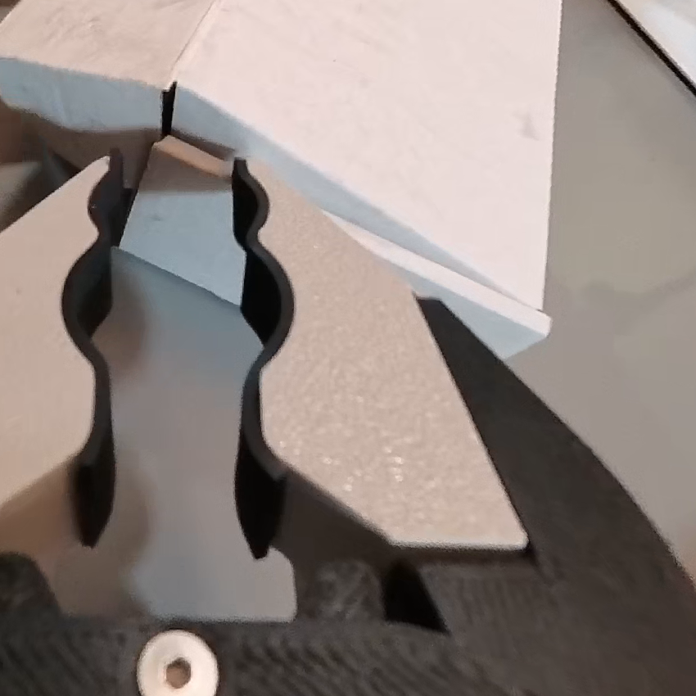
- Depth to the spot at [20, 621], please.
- 5.4 centimetres
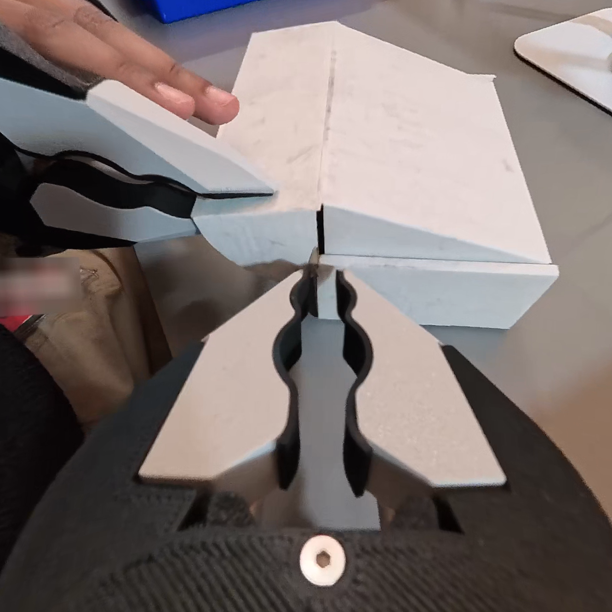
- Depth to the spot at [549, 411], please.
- 17.4 centimetres
